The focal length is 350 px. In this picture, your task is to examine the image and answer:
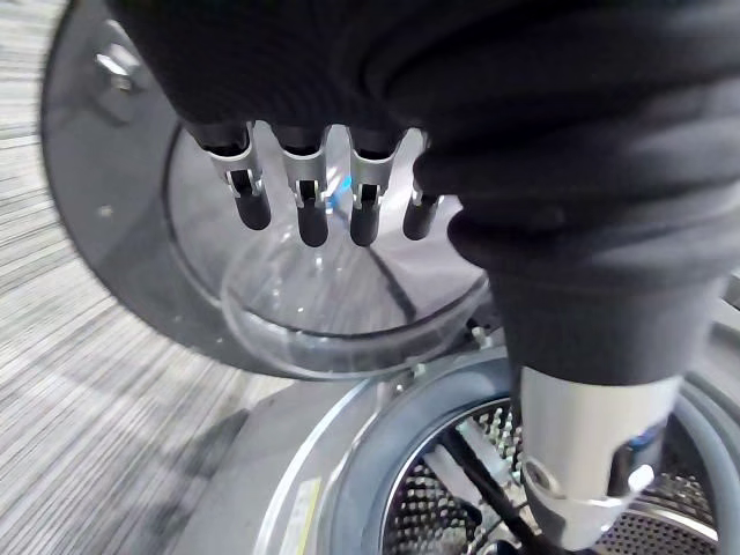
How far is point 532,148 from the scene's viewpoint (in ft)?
0.18

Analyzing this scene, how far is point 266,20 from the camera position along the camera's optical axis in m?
0.05

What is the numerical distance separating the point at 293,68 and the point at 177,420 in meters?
0.55

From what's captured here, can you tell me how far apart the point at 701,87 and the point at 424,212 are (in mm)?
132

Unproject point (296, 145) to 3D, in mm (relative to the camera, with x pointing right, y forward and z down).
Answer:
(-29, 122, -50)

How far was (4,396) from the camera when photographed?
0.36 meters

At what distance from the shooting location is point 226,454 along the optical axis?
51.5 cm

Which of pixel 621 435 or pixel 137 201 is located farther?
pixel 137 201

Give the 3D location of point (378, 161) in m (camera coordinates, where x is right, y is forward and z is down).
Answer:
(0.000, 0.140, -0.051)

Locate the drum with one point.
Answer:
(461, 497)

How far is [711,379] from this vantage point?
291mm

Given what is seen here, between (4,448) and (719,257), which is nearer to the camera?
(719,257)

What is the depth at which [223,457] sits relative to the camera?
518mm

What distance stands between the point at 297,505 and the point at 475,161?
1.245ft

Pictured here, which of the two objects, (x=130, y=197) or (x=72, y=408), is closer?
(x=130, y=197)

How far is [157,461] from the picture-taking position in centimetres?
44.9

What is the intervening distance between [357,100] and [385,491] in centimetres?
39.2

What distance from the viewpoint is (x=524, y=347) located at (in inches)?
3.32
